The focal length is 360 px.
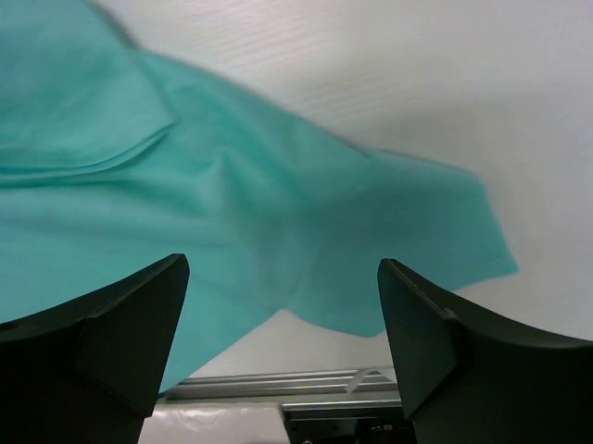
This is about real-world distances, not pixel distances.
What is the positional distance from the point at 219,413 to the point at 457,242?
0.919 feet

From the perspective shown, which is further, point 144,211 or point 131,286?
point 144,211

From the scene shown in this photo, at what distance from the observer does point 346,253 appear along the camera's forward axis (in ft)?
0.862

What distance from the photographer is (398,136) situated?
22.0 centimetres

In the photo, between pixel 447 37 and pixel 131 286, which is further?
pixel 447 37

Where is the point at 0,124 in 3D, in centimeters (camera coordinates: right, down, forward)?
(-20.4, -7.1, 24.7)

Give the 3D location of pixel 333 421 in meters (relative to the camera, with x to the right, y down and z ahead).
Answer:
(0.037, 0.198, 0.367)

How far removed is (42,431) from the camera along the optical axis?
7.1 cm

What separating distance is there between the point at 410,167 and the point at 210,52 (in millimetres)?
139

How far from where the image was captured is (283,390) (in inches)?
13.48

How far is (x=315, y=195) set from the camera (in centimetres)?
24.5

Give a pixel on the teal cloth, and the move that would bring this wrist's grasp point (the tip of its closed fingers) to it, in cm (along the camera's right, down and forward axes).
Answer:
(184,184), offset (-7.2, -4.7, 10.3)

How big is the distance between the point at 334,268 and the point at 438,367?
0.180 meters

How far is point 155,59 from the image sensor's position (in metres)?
0.216

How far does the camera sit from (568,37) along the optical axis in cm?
18.6

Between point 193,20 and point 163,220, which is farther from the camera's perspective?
point 163,220

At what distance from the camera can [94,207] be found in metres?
0.271

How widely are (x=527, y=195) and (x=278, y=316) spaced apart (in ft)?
0.655
